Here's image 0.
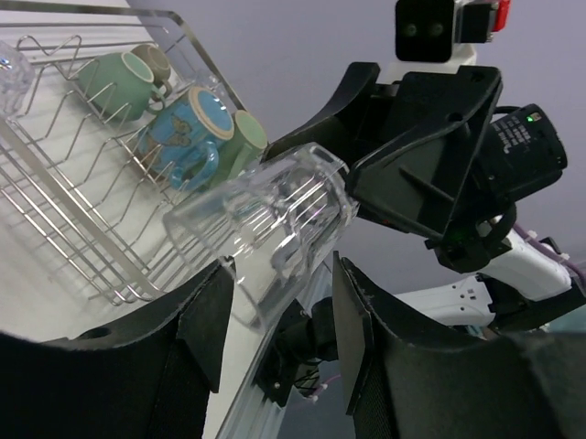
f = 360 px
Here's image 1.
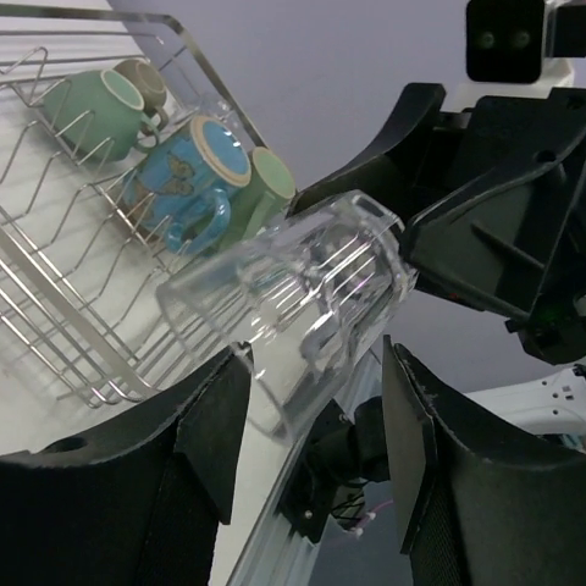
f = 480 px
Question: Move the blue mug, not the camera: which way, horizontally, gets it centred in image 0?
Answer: right

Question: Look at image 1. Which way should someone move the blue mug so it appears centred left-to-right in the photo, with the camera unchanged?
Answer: right

